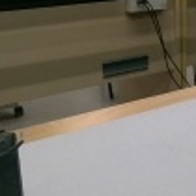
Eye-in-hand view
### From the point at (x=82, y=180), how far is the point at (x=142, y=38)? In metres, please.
1.359 m.

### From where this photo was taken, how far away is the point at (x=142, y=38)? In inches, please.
65.1 in.

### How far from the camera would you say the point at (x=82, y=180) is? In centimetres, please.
34.6 cm.

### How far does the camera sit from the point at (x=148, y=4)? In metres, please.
1.585 m.

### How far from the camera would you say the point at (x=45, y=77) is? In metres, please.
1.533 m.

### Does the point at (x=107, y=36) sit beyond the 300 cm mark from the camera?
No.

